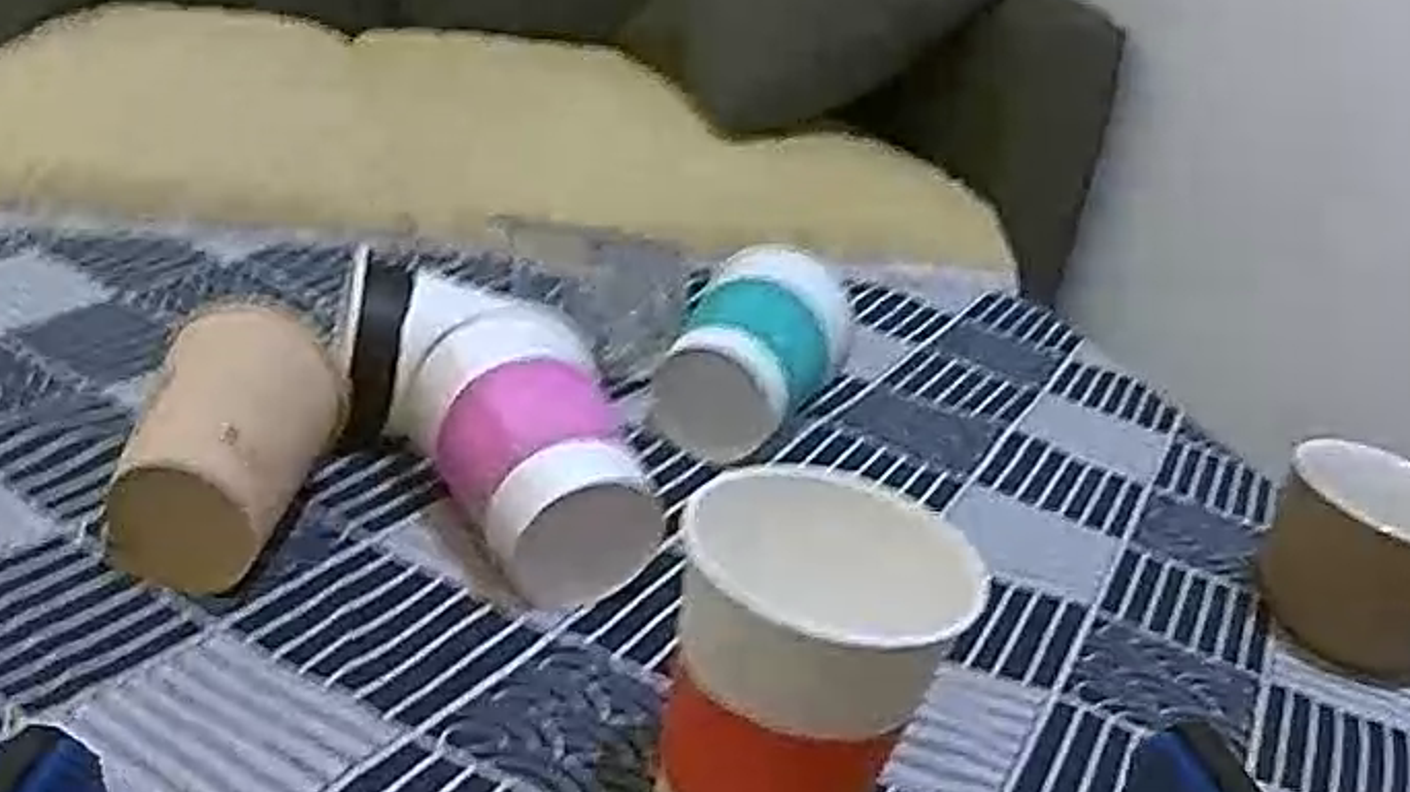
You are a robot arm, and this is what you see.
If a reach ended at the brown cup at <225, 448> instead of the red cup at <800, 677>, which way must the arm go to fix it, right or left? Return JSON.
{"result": "right"}

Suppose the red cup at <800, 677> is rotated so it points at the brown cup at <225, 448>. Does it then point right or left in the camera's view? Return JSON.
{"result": "left"}

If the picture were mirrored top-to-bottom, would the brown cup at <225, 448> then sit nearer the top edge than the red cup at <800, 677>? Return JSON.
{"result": "no"}

